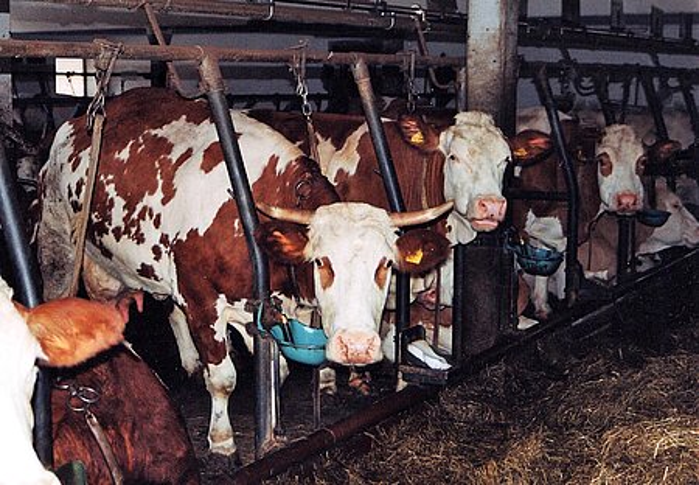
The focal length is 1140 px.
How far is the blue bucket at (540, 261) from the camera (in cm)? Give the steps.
Edge pixels: (510, 247), (563, 260)
Physical size ≈ 32.1 cm
Size in the image = √((563 - 510)² + (260 - 247)²) = 55 px
Depth = focal length · physical size / size in the image = 1140 · 32.1 / 55 = 665.3 cm
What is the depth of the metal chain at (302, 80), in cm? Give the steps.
Edge pixels: (301, 40), (308, 120)
Physical size ≈ 31.6 cm
Size in the image = √((308 - 301)² + (120 - 40)²) = 80 px
Depth = focal length · physical size / size in the image = 1140 · 31.6 / 80 = 450.3 cm
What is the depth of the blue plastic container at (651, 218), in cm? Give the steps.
Edge pixels: (635, 214), (667, 220)
Physical size ≈ 22.5 cm
Size in the image = √((667 - 635)² + (220 - 214)²) = 33 px
Depth = focal length · physical size / size in the image = 1140 · 22.5 / 33 = 777.3 cm
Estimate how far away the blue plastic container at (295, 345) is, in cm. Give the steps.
Edge pixels: (270, 331), (325, 352)
Physical size ≈ 22.5 cm
Size in the image = √((325 - 270)² + (352 - 331)²) = 59 px
Depth = focal length · physical size / size in the image = 1140 · 22.5 / 59 = 434.7 cm
